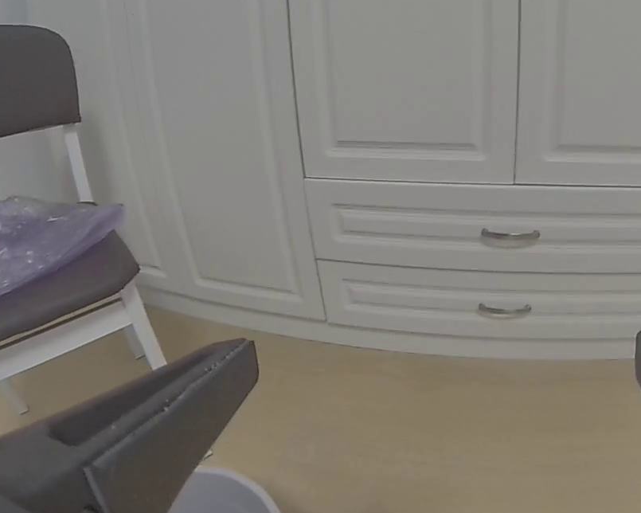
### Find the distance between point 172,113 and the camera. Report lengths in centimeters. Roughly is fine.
The camera is 85 centimeters from point 172,113.

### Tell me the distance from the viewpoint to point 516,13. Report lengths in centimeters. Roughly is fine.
Its depth is about 51 centimeters.

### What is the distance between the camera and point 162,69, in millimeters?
Around 808 millimeters.

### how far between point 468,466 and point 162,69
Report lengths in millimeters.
Looks like 966 millimeters.

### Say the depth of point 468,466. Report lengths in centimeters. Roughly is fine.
71 centimeters.

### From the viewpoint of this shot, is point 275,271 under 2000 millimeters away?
Yes

